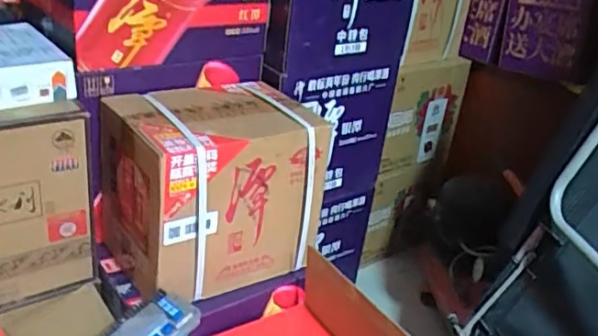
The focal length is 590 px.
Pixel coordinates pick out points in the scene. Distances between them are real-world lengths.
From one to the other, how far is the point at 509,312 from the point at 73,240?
761 mm

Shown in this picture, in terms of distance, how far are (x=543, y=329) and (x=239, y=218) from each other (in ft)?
1.795

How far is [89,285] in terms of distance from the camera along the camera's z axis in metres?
0.975

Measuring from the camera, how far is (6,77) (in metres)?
0.814

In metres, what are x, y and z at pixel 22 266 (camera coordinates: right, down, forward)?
(-0.424, 0.151, 0.897)

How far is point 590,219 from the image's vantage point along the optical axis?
3.168 feet

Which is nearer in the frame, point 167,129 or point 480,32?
point 167,129

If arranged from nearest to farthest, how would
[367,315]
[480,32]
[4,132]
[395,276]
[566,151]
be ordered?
1. [4,132]
2. [367,315]
3. [566,151]
4. [480,32]
5. [395,276]

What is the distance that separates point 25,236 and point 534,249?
2.738 ft

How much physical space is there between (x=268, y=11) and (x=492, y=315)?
68.1cm

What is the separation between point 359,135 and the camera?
1289mm

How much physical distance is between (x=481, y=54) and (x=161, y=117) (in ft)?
3.086

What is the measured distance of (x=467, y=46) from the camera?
1497 millimetres

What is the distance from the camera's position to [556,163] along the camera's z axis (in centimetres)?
101.8

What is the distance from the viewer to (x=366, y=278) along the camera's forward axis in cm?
159.8

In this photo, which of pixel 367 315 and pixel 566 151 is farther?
pixel 566 151

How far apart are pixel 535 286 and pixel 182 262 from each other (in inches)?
23.99

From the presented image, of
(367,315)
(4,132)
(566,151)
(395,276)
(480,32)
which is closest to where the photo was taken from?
(4,132)

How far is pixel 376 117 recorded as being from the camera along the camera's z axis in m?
1.306

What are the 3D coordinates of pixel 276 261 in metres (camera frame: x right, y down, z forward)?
(-0.039, 0.163, 1.028)

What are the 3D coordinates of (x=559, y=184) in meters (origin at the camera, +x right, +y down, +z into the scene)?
(0.446, 0.028, 1.005)

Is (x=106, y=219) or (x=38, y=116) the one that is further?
(x=106, y=219)

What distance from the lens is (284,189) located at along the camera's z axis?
0.969 meters
